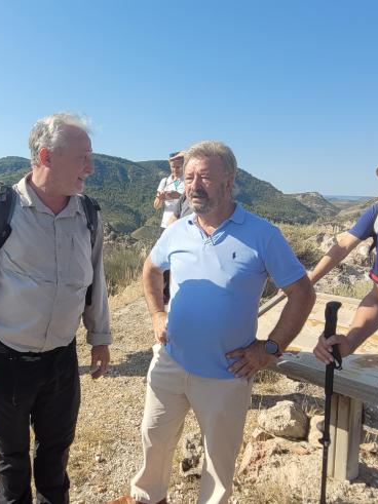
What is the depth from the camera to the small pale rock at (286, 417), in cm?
306.1
